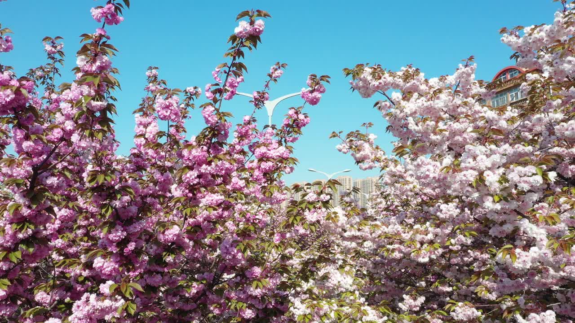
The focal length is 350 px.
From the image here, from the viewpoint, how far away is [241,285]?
4902 millimetres

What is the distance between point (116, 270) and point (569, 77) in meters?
6.41

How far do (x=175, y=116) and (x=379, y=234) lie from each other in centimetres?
408

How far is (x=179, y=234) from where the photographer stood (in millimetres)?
4172

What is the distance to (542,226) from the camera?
4.01 metres

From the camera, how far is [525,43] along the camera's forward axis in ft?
18.7

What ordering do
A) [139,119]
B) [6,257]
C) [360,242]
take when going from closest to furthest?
[6,257] < [139,119] < [360,242]

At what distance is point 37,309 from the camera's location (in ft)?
13.4

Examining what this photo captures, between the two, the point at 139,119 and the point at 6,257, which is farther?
the point at 139,119

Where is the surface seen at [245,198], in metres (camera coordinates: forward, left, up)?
(5.29, 0.64, -0.57)

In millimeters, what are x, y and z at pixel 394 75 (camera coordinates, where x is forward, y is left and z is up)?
(6340, -1940, 1572)

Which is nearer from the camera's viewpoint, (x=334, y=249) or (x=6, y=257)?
(x=6, y=257)

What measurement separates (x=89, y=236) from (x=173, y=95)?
2.41 meters

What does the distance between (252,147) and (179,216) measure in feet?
5.50

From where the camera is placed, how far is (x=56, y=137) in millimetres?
3854

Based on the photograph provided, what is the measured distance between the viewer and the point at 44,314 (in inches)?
182

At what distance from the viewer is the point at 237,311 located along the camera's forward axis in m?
5.06

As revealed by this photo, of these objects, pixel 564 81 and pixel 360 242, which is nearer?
pixel 564 81

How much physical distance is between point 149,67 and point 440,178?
6.32m

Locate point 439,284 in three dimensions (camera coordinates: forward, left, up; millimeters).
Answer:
(6219, -2712, -2199)

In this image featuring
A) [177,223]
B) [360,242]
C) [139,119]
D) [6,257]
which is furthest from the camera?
[360,242]

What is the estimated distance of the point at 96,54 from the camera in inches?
138

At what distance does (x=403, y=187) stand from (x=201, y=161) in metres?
3.79
